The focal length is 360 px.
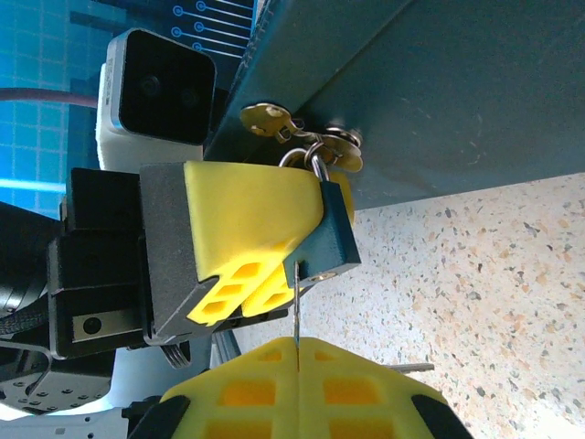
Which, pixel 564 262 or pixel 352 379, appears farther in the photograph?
pixel 564 262

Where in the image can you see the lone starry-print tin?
[439,91]

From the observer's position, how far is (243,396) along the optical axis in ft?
0.235

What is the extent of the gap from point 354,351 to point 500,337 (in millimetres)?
110

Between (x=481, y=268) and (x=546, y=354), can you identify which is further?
(x=481, y=268)

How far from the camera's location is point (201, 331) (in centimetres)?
13.2

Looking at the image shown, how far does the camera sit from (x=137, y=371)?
723 millimetres

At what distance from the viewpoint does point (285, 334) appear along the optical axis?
35.0 cm

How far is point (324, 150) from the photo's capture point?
11.5 cm

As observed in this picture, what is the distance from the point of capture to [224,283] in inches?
3.98

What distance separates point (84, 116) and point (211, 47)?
0.869ft

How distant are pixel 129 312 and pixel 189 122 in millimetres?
85

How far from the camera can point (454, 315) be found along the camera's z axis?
15.4cm

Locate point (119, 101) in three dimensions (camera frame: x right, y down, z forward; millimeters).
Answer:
(-71, -50, 145)

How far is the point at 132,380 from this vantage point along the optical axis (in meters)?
0.721

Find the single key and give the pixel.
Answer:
(296,315)

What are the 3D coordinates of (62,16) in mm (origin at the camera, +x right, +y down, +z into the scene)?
(-389, -349, 596)

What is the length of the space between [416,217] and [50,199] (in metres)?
0.676

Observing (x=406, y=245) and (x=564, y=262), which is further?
(x=406, y=245)
